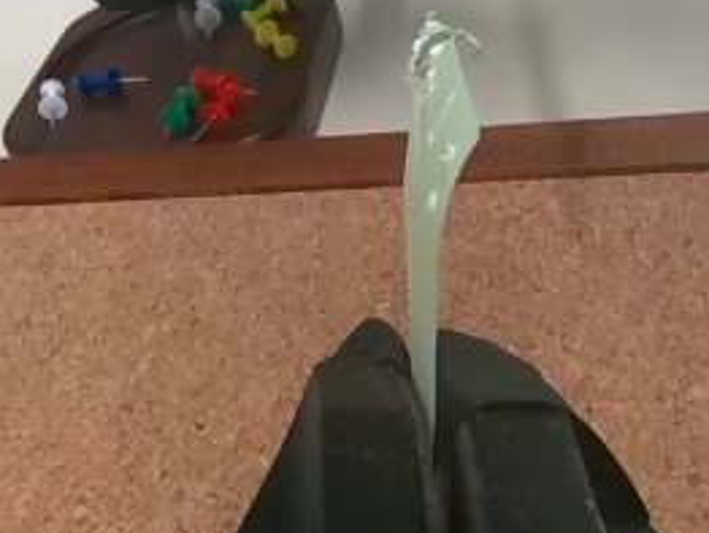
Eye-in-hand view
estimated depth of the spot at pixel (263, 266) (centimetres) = 23.4
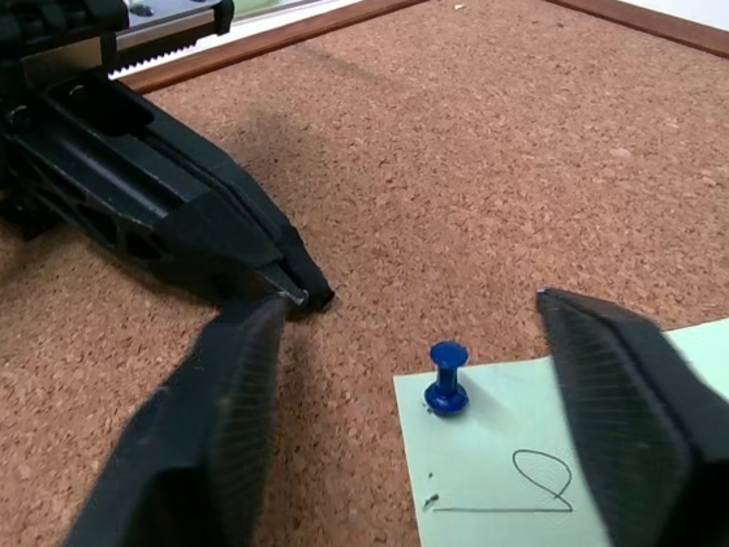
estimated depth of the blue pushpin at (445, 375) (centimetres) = 9.2
